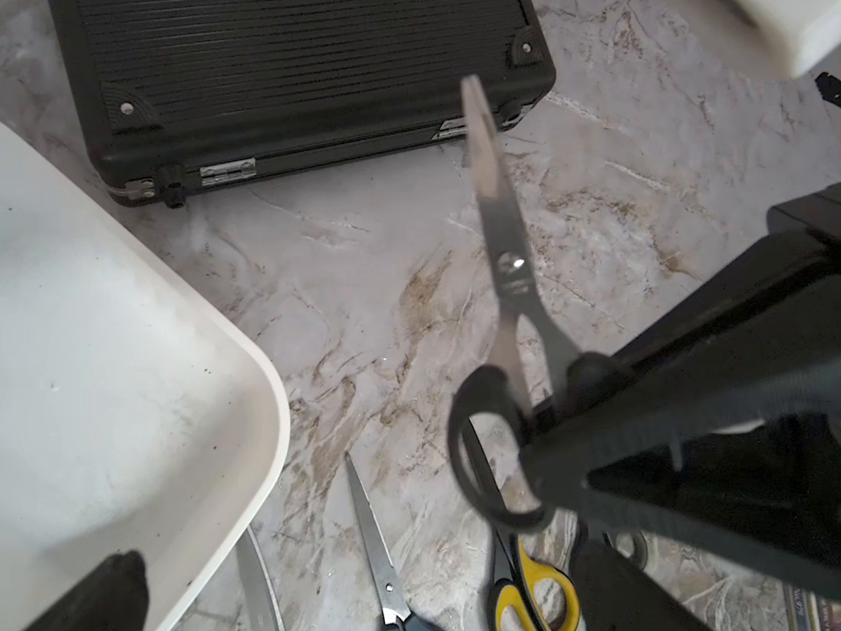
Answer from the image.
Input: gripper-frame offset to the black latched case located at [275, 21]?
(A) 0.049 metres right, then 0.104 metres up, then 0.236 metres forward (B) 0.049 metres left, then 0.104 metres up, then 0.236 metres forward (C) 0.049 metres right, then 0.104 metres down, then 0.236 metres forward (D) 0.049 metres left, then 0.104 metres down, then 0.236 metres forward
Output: B
